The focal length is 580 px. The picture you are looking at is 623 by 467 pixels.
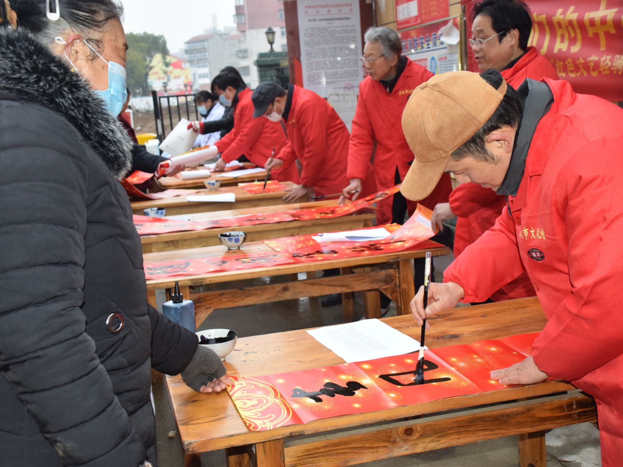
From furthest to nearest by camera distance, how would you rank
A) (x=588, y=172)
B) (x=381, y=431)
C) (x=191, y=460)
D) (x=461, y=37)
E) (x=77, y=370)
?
(x=461, y=37) → (x=191, y=460) → (x=381, y=431) → (x=588, y=172) → (x=77, y=370)

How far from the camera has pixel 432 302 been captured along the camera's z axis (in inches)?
62.7

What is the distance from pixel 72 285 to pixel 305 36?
5441 millimetres

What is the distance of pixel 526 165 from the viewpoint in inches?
46.4

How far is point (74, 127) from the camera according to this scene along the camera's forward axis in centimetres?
90

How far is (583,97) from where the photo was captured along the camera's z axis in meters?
1.18

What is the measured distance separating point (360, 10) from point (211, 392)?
17.3 ft

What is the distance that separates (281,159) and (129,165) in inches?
148

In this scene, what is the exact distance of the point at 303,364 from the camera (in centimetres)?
144

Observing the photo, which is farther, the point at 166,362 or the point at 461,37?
the point at 461,37

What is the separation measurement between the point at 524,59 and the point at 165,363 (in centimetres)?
198

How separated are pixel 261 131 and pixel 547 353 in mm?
4716

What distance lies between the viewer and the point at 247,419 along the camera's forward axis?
46.4 inches

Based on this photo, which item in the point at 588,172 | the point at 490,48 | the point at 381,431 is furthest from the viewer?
the point at 490,48

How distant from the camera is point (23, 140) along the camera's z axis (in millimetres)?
795

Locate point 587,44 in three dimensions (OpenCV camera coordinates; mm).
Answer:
(1359, -929, 2832)

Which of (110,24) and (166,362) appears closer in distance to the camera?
(110,24)

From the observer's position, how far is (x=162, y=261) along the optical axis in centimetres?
260

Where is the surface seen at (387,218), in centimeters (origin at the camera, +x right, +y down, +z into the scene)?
(49, -10, 375)

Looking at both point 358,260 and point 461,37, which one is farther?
point 461,37

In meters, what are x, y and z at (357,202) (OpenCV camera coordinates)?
(0.26, -0.18, 3.32)

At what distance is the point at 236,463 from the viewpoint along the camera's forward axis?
1.58m

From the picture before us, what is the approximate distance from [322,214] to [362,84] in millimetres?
1049
